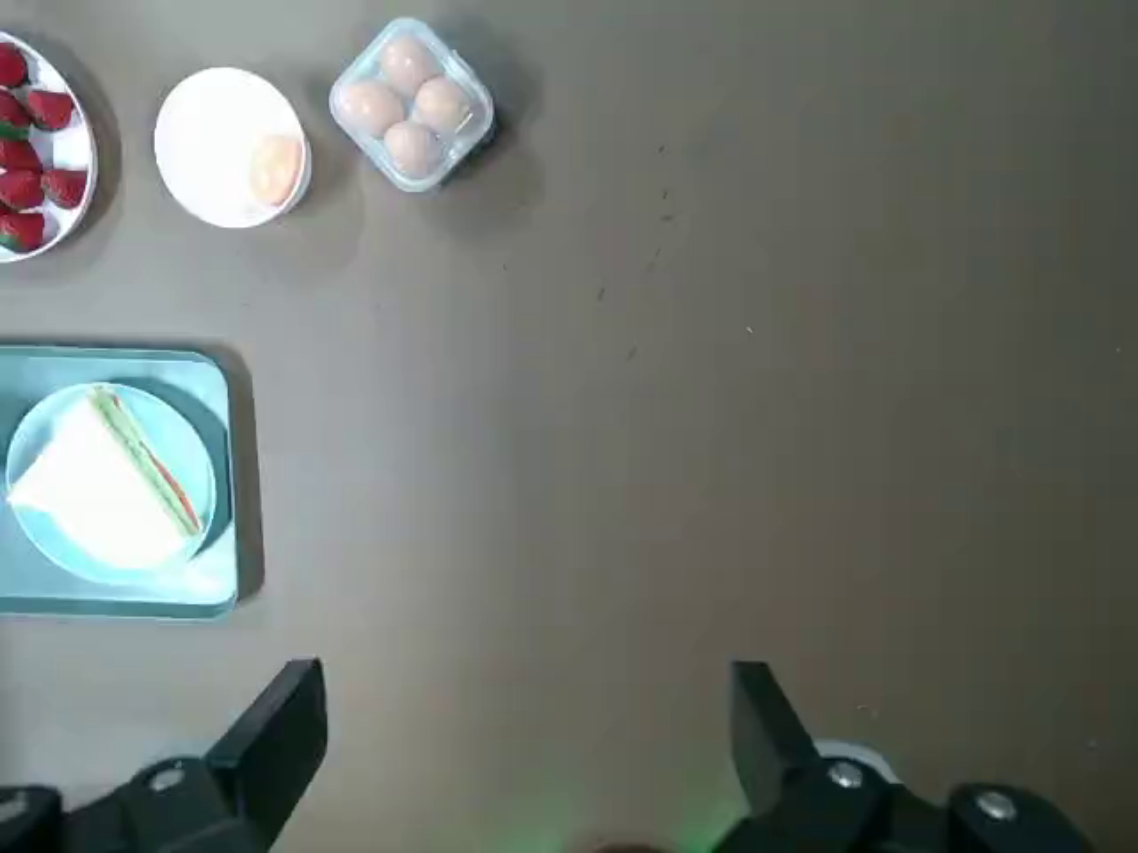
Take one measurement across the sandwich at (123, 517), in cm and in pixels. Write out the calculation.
Physical size ≈ 13.9 cm
Endpoints: (53, 437), (163, 562)
Size in the image = √((163 − 53)² + (562 − 437)²) = 167 px
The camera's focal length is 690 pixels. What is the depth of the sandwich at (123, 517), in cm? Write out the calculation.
Distance from the camera = focal length × physical size / size in the image = 690 × 13.9 / 167 = 57.4 cm
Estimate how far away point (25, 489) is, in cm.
56.7
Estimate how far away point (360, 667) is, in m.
0.659
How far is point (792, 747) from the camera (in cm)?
10.9
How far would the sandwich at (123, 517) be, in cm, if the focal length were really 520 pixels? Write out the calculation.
Distance from the camera = focal length × physical size / size in the image = 520 × 13.9 / 167 = 43.3 cm
